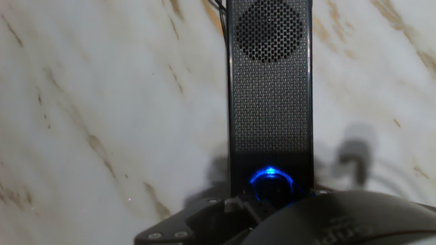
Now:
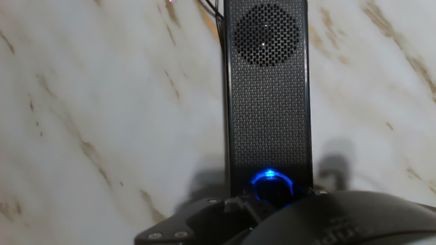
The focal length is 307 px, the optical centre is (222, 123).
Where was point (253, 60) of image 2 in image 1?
[255, 55]
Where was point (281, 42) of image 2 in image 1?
[283, 37]
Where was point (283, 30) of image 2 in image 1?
[286, 25]
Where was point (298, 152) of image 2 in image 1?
[300, 150]
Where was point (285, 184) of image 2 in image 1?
[286, 182]
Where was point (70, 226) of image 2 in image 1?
[77, 217]
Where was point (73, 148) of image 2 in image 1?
[80, 140]
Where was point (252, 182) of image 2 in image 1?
[251, 181]
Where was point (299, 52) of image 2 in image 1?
[302, 48]
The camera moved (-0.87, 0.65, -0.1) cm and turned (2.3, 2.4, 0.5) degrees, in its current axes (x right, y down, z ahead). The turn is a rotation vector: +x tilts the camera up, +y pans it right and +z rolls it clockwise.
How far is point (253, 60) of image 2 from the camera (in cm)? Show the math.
In image 1: (255, 55)
Lens distortion: small
Corrected for the turn = (255, 55) rotated by (-2.3, -2.4, -0.5) degrees = (241, 68)
Disparity in x = 241 - 253 = -12 px
Pixels from centre = 241 - 222 = 19 px
Depth = (focal length * move right - pixels from centre * move ahead) / disparity = (307 * (-0.87) - 19 * (-0.1)) / (-12) = (-267.09 - (-1.9)) / (-12) = -265.19 / (-12) = 22.1 cm
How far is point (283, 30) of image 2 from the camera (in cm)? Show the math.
In image 1: (286, 25)
Lens distortion: small
Corrected for the turn = (286, 25) rotated by (-2.3, -2.4, -0.5) degrees = (271, 39)
Disparity in x = 271 - 283 = -12 px
Pixels from centre = 271 - 222 = 49 px
Depth = (focal length * move right - pixels from centre * move ahead) / disparity = (307 * (-0.87) - 49 * (-0.1)) / (-12) = (-267.09 - (-4.9)) / (-12) = -262.19 / (-12) = 21.8 cm
